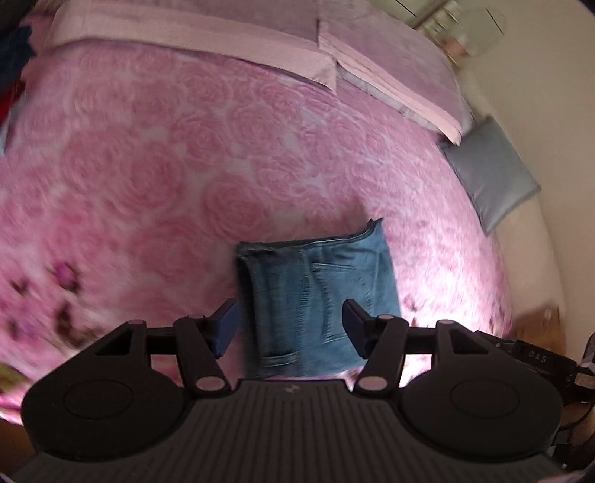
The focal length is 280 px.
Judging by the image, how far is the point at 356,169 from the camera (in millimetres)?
619

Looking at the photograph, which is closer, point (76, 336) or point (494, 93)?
point (76, 336)

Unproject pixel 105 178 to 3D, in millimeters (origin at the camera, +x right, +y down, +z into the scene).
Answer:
(-265, -86, 324)

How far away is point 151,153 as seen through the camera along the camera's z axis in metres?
0.376

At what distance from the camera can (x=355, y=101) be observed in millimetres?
734

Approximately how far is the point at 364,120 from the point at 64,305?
0.791 metres

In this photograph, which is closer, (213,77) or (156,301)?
(156,301)

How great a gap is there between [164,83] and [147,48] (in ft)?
0.413

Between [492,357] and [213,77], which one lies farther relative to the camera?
[213,77]

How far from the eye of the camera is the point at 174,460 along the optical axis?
0.036 m

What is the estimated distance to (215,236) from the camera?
0.387m

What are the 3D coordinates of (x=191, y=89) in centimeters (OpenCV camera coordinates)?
(-19.5, -28.9, 45.6)

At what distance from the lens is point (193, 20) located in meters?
0.438

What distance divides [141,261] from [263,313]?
0.567 ft

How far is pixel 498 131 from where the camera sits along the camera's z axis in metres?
0.948

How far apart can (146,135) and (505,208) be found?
51.48 inches

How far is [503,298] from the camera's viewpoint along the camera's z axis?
0.917 meters

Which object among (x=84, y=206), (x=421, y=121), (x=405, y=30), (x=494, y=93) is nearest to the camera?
(x=84, y=206)

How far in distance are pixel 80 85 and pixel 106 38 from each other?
0.167 meters

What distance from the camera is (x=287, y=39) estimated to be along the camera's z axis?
55.3cm

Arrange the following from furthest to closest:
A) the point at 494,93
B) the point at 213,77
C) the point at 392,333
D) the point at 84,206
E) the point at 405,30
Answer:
the point at 494,93 → the point at 405,30 → the point at 213,77 → the point at 84,206 → the point at 392,333

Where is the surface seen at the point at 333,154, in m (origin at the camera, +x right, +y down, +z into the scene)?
(0.088, -0.189, 0.594)

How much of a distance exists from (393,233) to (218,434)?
62.0 cm
